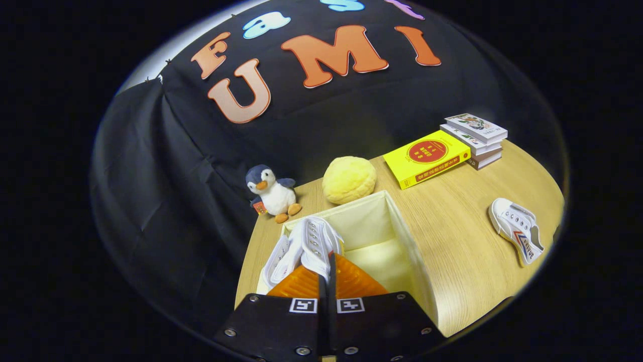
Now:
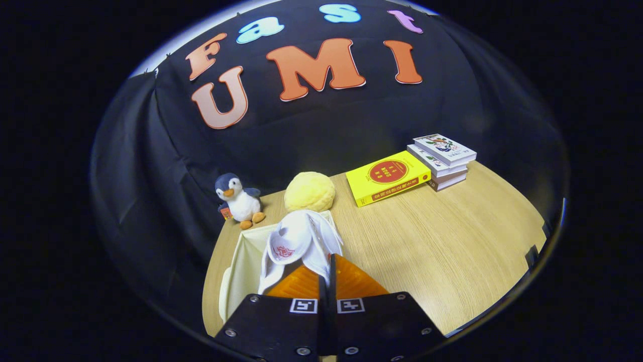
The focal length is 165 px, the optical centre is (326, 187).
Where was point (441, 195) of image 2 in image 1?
[482, 173]
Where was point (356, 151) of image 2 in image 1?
[389, 134]
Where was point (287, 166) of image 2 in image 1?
[319, 154]
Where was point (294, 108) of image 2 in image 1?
[320, 95]
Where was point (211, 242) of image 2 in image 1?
[244, 240]
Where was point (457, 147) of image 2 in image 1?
[489, 125]
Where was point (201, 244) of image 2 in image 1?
[233, 243]
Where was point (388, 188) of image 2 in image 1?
[431, 168]
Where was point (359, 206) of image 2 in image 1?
[402, 188]
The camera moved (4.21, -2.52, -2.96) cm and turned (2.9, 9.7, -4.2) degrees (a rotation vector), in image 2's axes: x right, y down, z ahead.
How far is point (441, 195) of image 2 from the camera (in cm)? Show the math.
Same point in image 1: (482, 173)
Lens distortion: too large to triangulate
Depth by eye ≈ 43.1 cm
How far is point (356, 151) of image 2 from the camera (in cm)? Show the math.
Same point in image 1: (389, 134)
Lens distortion: too large to triangulate
Depth by eye ≈ 72.8 cm
